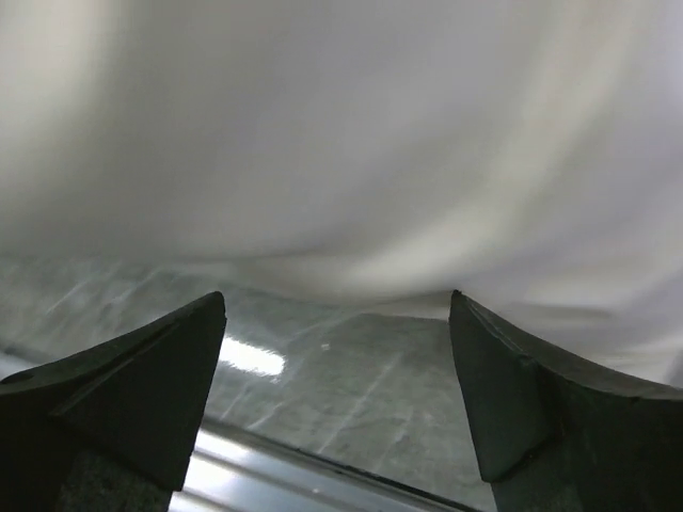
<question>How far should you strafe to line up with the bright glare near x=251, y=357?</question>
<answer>0.068 m to the left.</answer>
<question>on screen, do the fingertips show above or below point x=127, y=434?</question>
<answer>Above.</answer>
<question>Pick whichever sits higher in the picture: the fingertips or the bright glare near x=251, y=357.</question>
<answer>The fingertips.</answer>
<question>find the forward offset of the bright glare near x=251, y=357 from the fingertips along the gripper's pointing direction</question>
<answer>0.056 m.</answer>
